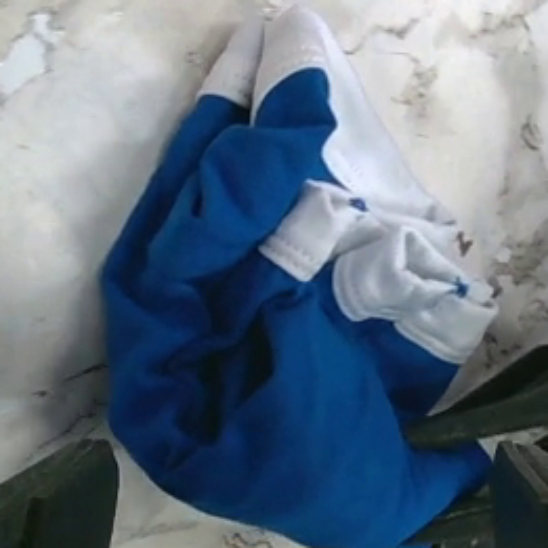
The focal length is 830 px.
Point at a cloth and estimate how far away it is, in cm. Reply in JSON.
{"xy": [292, 305], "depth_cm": 18.0}
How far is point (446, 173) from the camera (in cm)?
24.9
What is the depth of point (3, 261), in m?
0.159
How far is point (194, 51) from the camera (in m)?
0.177
